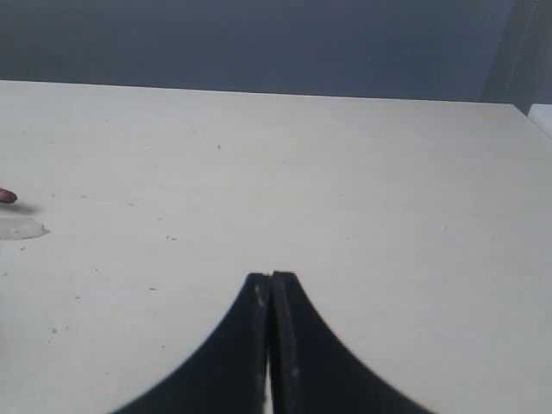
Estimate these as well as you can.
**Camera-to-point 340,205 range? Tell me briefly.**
I'd say 0.439 m.

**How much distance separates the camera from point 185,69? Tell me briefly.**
It's roughly 0.845 m from the lens.

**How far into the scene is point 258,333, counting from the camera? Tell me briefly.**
It's about 0.084 m away.

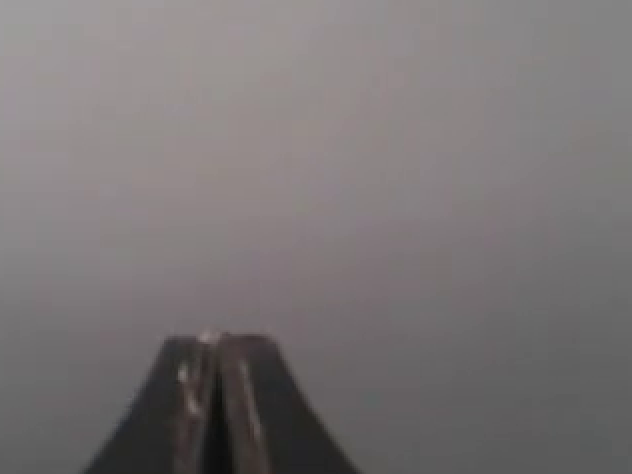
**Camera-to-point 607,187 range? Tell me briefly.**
I'd say 0.895 m.

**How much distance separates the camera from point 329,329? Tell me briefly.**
It's roughly 0.917 m from the lens.

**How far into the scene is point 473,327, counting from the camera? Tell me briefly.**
It's about 0.922 m away.

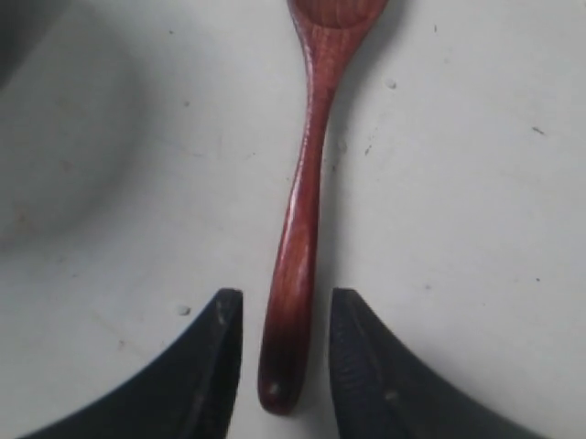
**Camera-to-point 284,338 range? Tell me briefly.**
I'd say 0.138 m.

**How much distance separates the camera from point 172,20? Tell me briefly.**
It's roughly 0.170 m from the lens.

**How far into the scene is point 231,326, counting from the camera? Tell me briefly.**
It's about 0.095 m away.

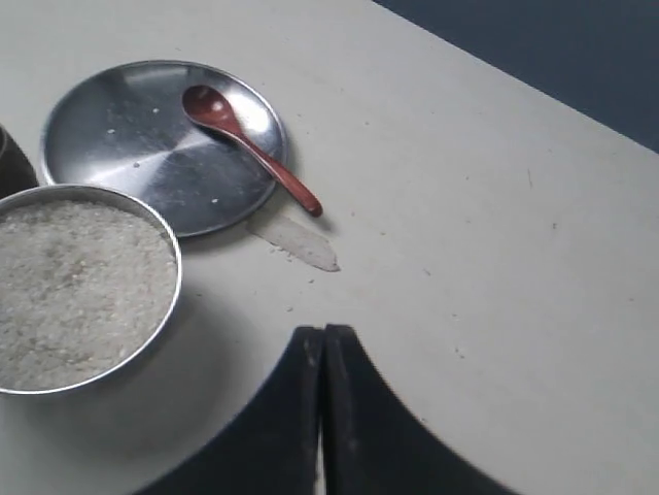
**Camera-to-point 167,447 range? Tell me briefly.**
I'd say 0.319 m.

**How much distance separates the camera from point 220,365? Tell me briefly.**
It's roughly 0.353 m from the lens.

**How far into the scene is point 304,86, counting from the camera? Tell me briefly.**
It's about 0.533 m away.

